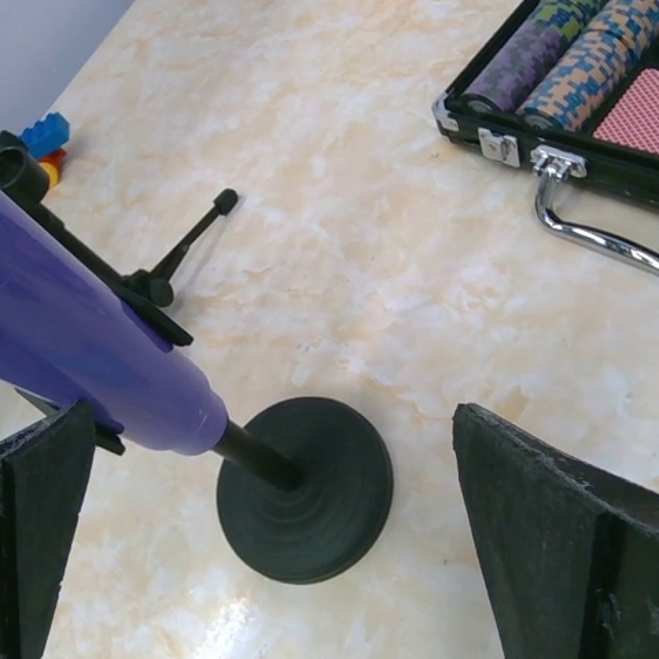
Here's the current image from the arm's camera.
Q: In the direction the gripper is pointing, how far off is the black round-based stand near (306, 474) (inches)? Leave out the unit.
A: 3
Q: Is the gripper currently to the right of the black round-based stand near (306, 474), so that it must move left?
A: No
